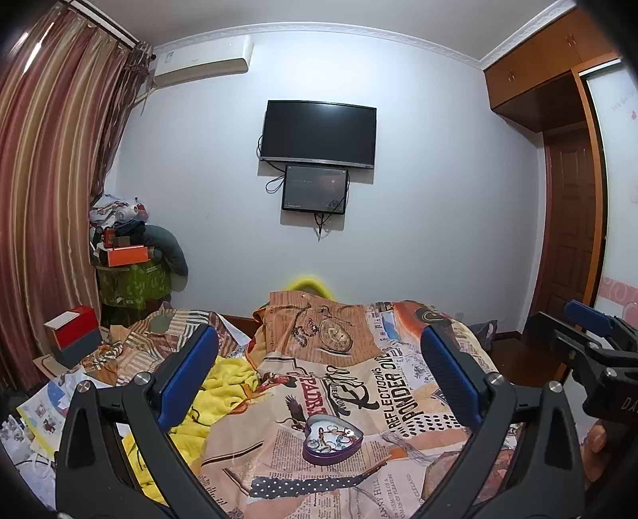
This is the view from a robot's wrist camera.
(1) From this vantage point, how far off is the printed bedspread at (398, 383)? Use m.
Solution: 0.50
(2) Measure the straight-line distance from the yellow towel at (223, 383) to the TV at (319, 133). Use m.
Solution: 1.46
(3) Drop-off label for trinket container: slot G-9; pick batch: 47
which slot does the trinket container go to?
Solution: Slot G-9
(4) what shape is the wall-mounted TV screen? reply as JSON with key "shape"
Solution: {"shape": "rectangle"}
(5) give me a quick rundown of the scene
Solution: It's a bedroom with a bed in front, covered in a patterned spread with a small open container of trinkets on it. Two black screens hang on the pale wall, with an air conditioner up to their left. There are striped curtains on the left and a brown door on the right.
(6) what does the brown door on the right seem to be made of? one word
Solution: Wood
